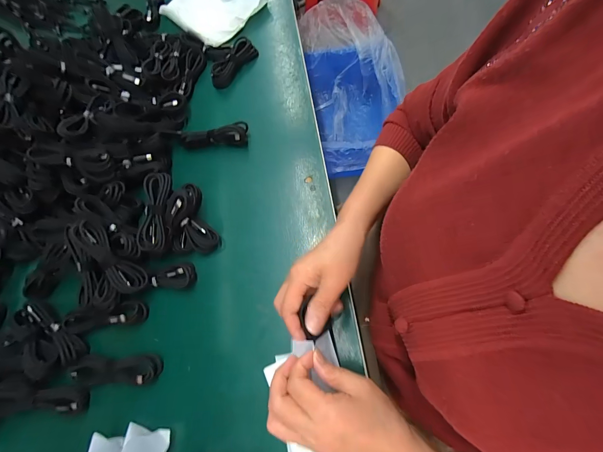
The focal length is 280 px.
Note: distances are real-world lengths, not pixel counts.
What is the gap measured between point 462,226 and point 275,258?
0.259 metres

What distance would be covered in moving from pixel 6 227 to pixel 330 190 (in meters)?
0.501

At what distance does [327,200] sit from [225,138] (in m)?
0.196

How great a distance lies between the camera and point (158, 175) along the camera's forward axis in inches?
15.60

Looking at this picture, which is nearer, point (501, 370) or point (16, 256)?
point (501, 370)

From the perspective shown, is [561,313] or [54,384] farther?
[54,384]

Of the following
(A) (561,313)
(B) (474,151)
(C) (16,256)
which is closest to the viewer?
(A) (561,313)

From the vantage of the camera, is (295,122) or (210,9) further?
(210,9)

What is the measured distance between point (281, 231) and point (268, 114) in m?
0.217

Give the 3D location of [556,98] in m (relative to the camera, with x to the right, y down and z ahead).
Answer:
(0.153, -0.076, 0.171)

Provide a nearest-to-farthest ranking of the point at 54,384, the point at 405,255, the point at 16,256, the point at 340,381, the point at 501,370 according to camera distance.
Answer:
the point at 501,370
the point at 405,255
the point at 340,381
the point at 54,384
the point at 16,256

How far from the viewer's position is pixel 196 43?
1.831ft

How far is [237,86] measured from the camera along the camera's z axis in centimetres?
52.6

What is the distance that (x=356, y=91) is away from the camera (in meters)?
1.461

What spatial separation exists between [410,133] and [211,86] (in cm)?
38.3

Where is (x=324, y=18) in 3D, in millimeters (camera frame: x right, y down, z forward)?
(109, -985, 1352)

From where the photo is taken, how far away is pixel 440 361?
206 mm

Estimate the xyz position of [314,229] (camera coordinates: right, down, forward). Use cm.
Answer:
(1.8, 0.5, 40.9)

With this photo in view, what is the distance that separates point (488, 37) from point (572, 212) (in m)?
0.151

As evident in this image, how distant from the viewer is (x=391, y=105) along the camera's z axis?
1.182 meters

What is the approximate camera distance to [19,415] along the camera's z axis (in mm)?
359

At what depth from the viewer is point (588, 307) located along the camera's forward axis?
14.8cm

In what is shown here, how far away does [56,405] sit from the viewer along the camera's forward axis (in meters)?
0.343
